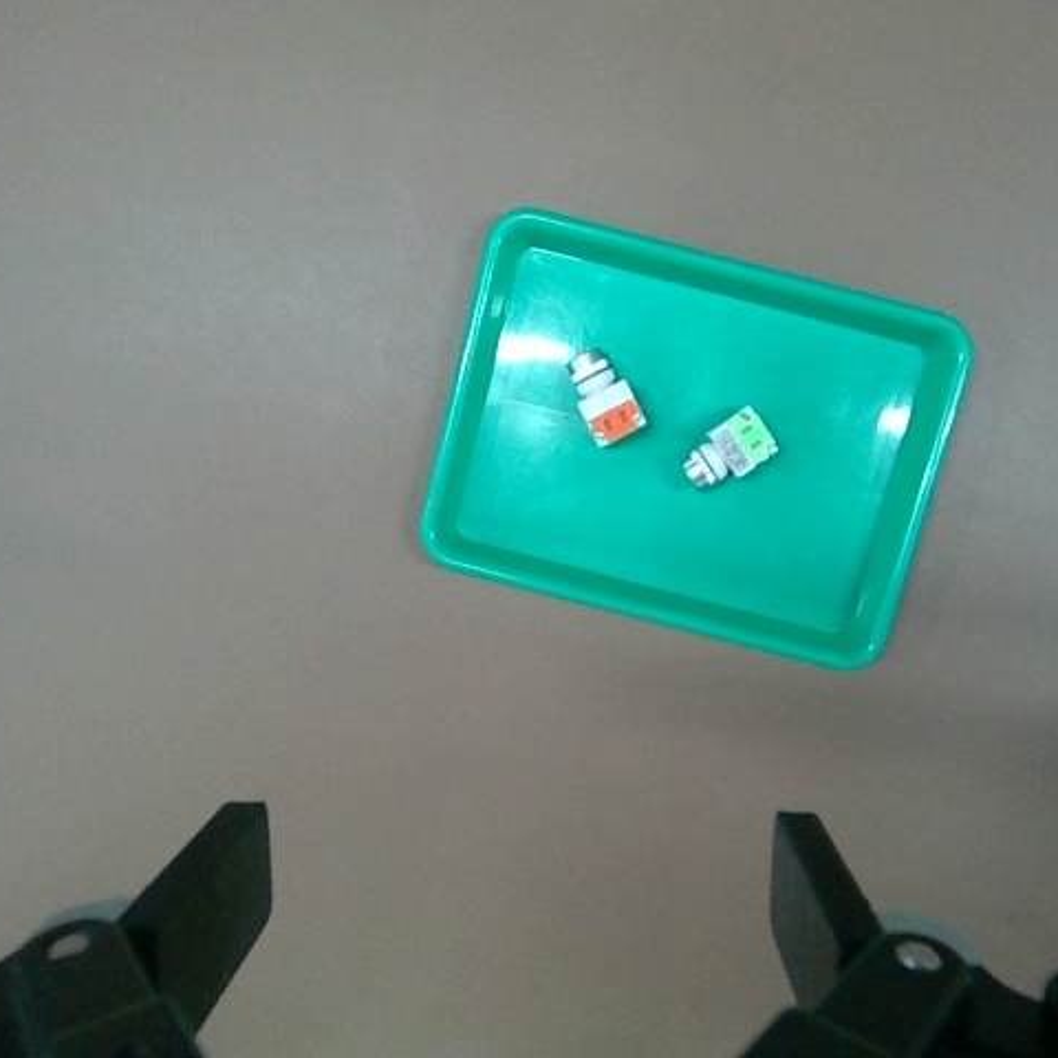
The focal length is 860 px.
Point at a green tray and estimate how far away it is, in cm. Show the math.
Pixel: (781, 560)
Endpoints: (457, 379), (926, 500)
Apparent span = √((926 − 457)² + (500 − 379)²) = 484 px
Real span ≈ 33.5 cm
Depth = focal length × real span ÷ apparent span = 860 × 33.5 ÷ 484 = 59.5 cm
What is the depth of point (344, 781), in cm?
65.2
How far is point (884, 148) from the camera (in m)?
0.580
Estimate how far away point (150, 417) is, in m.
0.622
